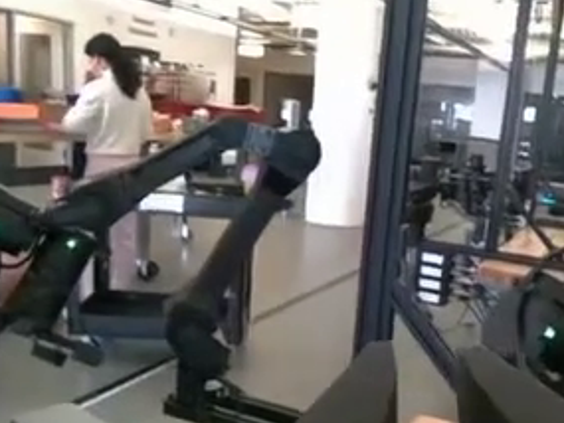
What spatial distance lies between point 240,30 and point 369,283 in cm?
460.4

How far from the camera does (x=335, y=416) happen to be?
0.243 feet

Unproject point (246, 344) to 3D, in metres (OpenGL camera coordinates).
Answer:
(-0.179, -0.717, -3.439)

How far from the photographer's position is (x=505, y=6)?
4495 millimetres

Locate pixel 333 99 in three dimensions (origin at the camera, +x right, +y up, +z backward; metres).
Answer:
(0.417, 0.855, -4.994)

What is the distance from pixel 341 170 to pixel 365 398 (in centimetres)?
502.4

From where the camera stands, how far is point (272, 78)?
5.024m

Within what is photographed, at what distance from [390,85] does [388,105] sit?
18 millimetres

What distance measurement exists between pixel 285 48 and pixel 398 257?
4.524m

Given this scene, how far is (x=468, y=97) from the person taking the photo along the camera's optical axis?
14.275ft

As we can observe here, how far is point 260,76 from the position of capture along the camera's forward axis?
5.026m

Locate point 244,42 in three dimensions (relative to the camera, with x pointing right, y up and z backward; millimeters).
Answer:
(-254, 1265, -5011)

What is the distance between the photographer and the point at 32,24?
4.658 m

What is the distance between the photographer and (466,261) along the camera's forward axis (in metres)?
2.025

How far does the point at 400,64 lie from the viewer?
60.3 cm

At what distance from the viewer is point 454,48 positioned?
4373 millimetres
